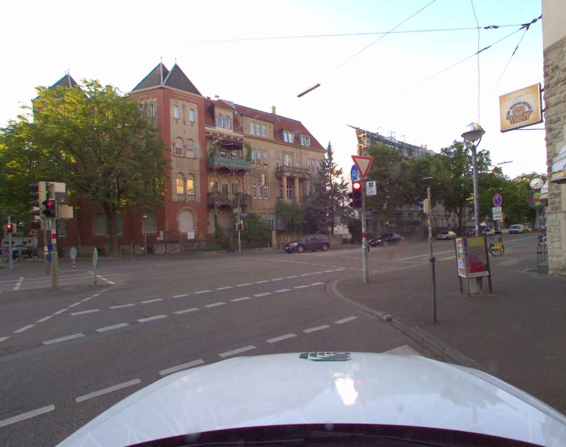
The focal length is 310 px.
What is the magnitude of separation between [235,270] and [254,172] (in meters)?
26.7

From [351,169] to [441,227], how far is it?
53792 millimetres

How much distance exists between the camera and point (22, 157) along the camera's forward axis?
29.4 m

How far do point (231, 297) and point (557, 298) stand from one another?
23.3 feet

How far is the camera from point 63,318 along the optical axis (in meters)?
6.92

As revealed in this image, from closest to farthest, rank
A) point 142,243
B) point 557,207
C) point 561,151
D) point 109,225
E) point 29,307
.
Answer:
1. point 561,151
2. point 557,207
3. point 29,307
4. point 109,225
5. point 142,243

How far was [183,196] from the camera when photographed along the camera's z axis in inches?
1362

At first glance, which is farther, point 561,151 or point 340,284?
point 340,284

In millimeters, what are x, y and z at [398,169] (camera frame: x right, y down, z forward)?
(14642, -6787, 38132)

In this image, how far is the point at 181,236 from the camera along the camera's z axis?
34020 millimetres

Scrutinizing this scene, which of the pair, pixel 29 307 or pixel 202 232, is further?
pixel 202 232

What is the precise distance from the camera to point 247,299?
25.3ft

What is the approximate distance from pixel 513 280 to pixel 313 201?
31575 millimetres

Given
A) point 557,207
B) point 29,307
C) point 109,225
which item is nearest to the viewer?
point 557,207

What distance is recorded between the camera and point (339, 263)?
1634 cm

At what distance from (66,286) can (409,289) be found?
37.7ft

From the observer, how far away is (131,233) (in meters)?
35.2

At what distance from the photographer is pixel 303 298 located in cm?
751

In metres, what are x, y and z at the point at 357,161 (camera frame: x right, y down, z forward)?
(2.30, -1.88, 9.39)

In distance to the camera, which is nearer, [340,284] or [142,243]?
[340,284]

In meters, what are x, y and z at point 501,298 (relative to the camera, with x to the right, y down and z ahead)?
(4.40, 1.48, 5.76)

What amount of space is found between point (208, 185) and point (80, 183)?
486 inches

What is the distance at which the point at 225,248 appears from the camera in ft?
108
